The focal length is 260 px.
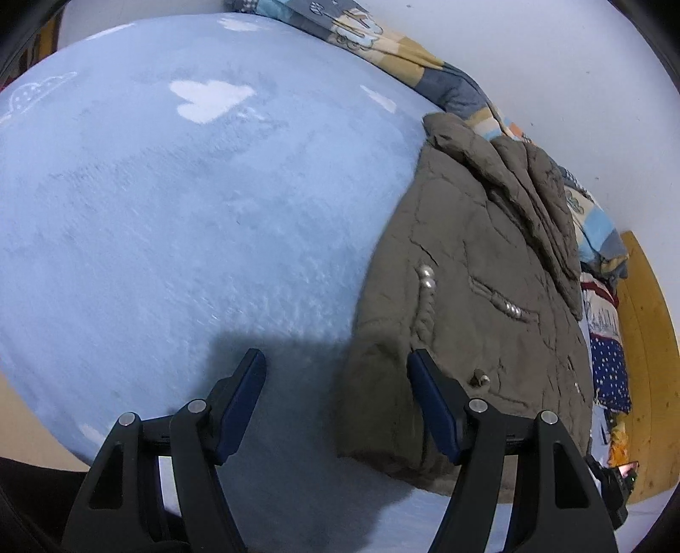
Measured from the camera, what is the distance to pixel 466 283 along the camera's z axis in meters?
0.18

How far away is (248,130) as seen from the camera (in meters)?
0.18

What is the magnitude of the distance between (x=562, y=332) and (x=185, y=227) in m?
0.47

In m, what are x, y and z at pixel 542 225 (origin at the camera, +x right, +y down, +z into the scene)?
(0.315, -0.092, 0.306)

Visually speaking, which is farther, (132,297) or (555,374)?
(555,374)

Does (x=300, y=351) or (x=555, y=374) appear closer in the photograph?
(x=300, y=351)

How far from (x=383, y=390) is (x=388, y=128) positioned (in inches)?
12.85

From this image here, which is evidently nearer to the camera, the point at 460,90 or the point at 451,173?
the point at 451,173

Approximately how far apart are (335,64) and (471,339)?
1.735 ft

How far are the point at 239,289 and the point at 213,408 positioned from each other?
65mm

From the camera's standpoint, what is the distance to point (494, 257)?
8.85 inches

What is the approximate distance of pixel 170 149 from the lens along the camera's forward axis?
13.9cm

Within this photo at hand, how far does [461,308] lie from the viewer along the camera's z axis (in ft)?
0.55

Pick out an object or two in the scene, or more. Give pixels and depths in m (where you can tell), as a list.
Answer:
- patchwork quilt (382, 38)
- bed (191, 221): 0.126 m

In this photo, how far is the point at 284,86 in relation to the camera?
0.808ft

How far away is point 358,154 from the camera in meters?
0.23

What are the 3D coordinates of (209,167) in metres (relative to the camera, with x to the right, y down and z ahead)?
(-0.087, -0.079, 0.148)

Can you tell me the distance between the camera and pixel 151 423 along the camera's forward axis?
0.201ft
